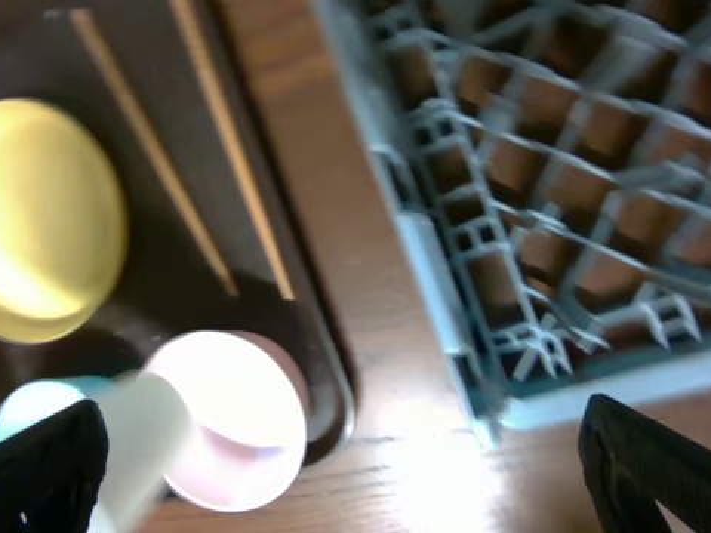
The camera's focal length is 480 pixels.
Which side of the yellow plate at column 27, row 219 are the jaws on in the picture, left or right?
right
Quick one: in the image, is the yellow plate at column 27, row 219 down or up from the black tray at column 9, row 52?
down
If we moved the black tray at column 9, row 52 instead of the camera, which way sideways would it need to go to be horizontally centred in the photo?
right
